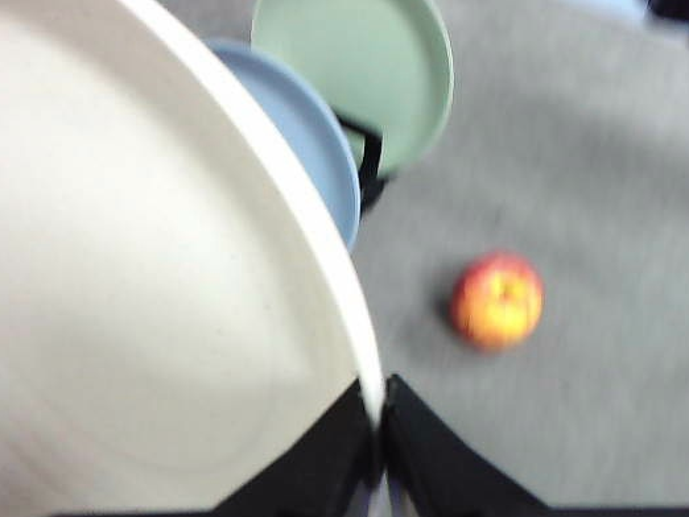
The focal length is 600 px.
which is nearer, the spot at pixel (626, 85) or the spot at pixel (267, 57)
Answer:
spot at pixel (267, 57)
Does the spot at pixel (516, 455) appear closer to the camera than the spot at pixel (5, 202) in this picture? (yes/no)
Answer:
no
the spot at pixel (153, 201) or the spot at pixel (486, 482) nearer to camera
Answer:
spot at pixel (486, 482)
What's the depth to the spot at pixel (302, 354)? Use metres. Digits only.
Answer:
0.143
